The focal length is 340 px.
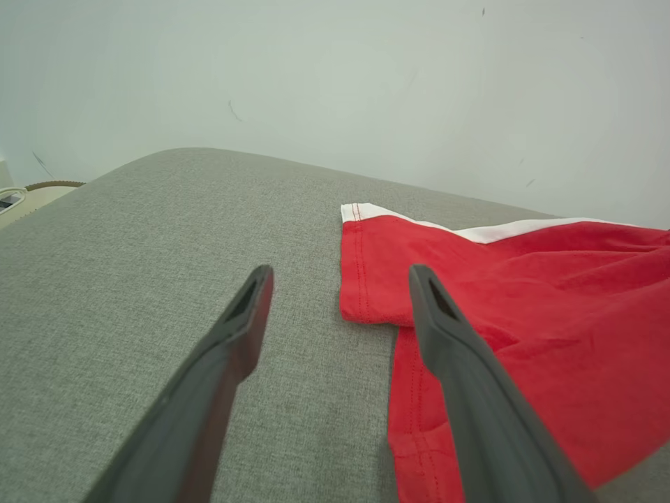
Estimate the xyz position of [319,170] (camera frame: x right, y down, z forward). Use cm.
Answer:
(-2.0, -10.8, 45.3)

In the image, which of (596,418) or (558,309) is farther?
(558,309)

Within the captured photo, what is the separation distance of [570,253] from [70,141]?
2.846ft

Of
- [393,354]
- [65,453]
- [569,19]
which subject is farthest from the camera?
[569,19]

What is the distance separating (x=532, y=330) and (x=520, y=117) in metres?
0.490

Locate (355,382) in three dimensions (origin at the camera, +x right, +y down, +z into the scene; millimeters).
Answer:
(12, 75, 190)

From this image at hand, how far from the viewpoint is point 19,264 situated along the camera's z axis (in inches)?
9.30

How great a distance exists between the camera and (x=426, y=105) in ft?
1.871

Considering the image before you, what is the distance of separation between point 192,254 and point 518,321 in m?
0.235

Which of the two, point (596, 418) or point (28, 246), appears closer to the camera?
point (596, 418)

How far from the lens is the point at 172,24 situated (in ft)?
1.834

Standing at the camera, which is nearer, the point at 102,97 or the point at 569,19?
the point at 569,19

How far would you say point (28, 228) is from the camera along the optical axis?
0.280m

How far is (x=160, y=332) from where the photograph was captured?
0.651 feet

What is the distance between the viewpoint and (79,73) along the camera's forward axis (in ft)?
2.010

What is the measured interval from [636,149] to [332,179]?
541 mm

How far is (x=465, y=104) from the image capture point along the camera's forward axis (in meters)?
0.562

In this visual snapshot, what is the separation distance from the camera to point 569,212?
2.037 feet

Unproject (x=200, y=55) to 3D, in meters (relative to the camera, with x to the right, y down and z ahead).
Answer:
(-0.229, -0.334, 0.577)

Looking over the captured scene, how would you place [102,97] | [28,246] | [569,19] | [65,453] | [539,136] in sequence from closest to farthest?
[65,453] → [28,246] → [569,19] → [539,136] → [102,97]

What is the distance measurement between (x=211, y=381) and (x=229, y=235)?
0.740 ft

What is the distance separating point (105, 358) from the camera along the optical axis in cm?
18.2

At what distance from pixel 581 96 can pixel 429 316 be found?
64.3 cm
